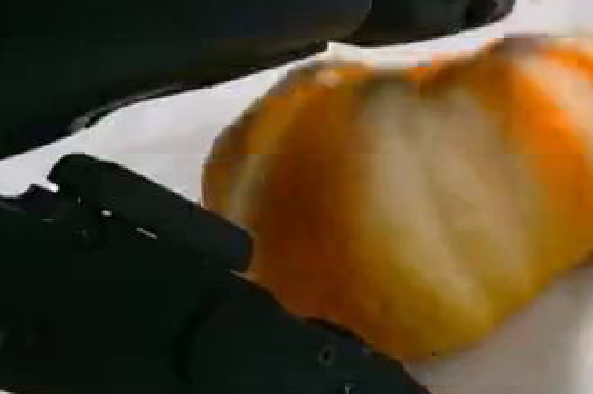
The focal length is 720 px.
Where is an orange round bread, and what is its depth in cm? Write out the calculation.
Pixel: (413, 201)
Edges: (415, 67), (453, 349)
Apparent size = √((453 - 415)² + (349 - 67)²) = 285 px
True size ≈ 6.2 cm
Depth = focal length × true size / apparent size = 720 × 6.2 / 285 = 15.7 cm
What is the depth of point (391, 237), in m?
0.142
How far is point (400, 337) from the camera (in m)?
0.150
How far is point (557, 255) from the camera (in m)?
0.155
